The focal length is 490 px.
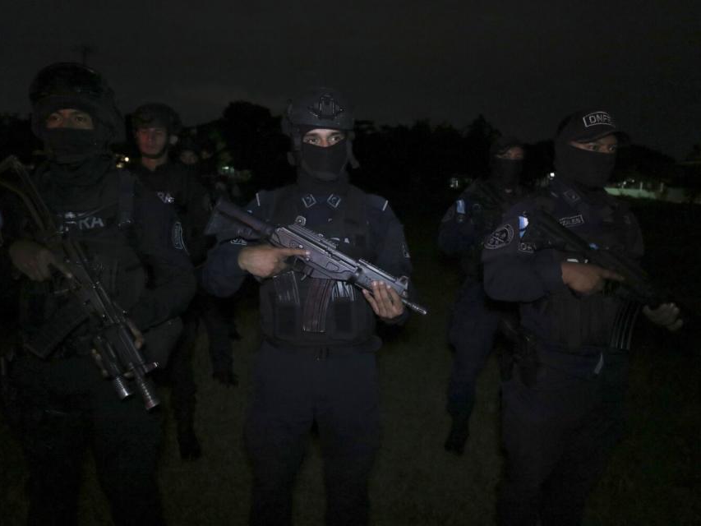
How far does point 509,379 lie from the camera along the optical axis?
9.85 ft

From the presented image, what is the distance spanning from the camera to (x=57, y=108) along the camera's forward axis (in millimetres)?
2390

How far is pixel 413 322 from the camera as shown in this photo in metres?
7.57

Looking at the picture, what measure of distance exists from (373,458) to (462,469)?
1.80 metres

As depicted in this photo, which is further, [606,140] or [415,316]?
[415,316]

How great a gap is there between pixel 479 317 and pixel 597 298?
1440 mm

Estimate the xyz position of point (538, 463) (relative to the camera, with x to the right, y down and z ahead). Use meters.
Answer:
(1.01, 1.08, 2.67)

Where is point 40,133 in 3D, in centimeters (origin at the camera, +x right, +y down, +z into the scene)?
(-154, -64, 241)

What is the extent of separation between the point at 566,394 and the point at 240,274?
185 centimetres

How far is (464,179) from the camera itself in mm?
38085

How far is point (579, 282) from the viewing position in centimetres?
256

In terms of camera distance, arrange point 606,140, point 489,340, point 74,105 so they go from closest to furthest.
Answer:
1. point 74,105
2. point 606,140
3. point 489,340

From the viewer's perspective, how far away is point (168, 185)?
3991 mm

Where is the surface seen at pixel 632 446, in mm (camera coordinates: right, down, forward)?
(2568, 1674, 4548)

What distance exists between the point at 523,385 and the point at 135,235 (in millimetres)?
2233

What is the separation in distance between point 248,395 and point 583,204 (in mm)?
3740

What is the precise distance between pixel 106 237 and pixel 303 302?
1.02 metres

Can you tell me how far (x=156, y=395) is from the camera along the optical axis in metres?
2.28

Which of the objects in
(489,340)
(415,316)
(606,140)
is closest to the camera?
(606,140)

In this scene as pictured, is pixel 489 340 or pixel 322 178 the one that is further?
pixel 489 340

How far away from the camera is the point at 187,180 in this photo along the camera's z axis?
162 inches

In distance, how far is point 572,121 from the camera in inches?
114

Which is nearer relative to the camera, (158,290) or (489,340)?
(158,290)
